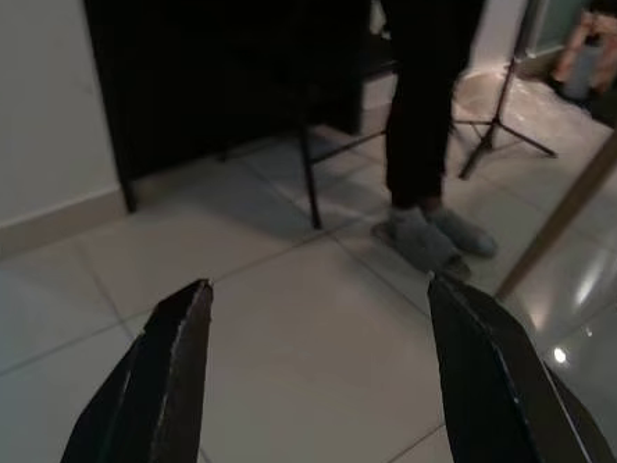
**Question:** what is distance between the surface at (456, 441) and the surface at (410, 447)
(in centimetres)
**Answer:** About 94.3 centimetres, straight-line.

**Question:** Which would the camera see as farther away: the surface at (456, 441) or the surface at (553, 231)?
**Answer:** That would be the surface at (553, 231).

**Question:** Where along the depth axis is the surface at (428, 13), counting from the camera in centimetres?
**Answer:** 102.8 centimetres, roughly.

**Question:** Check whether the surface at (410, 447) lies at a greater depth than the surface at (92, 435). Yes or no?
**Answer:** yes

